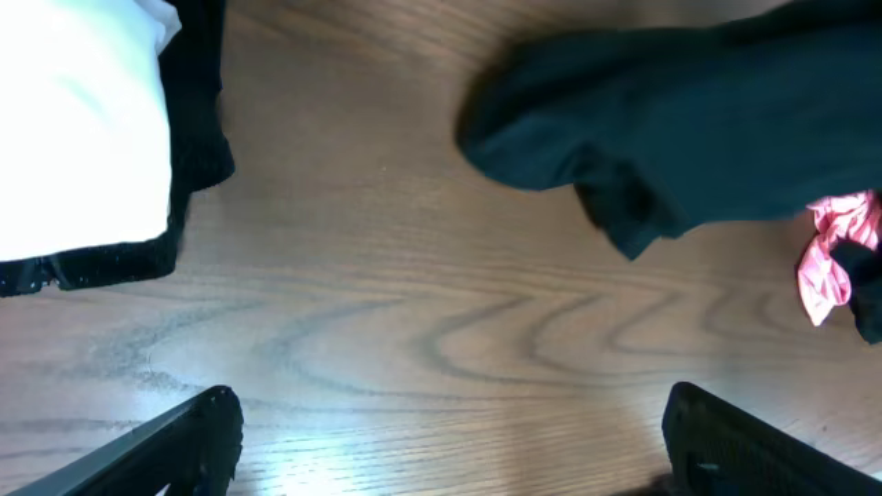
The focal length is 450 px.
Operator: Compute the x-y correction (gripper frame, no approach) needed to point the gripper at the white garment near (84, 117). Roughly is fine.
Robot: left by 148 mm; up by 40 mm
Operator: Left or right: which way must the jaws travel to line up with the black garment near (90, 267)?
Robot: left
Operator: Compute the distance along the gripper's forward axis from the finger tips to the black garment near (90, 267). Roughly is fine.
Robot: 148 mm
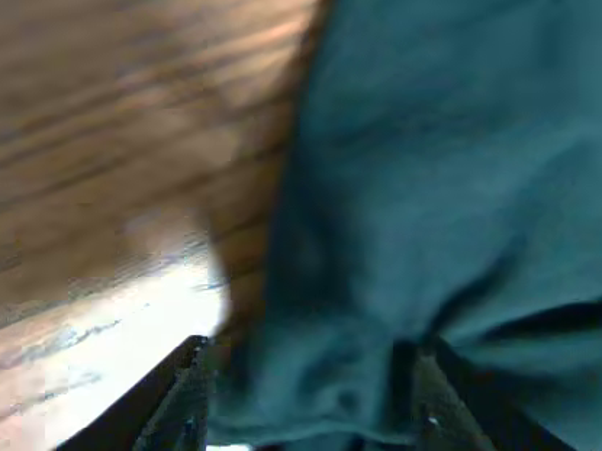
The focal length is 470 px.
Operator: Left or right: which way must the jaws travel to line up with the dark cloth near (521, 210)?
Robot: right
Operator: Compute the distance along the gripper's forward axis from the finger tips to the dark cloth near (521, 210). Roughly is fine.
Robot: 69 mm
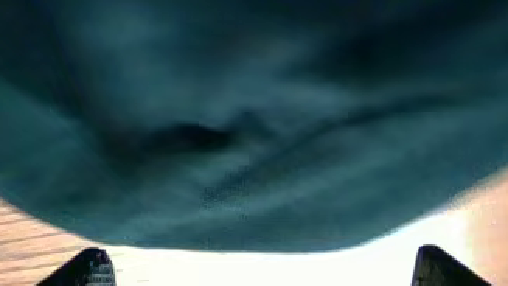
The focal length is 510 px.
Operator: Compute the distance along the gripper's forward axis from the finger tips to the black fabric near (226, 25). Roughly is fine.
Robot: 29 mm
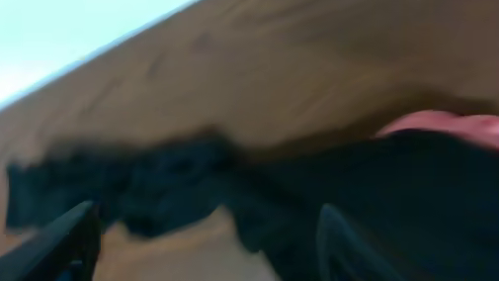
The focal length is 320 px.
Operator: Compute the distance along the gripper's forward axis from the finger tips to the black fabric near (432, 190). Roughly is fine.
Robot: 169 mm
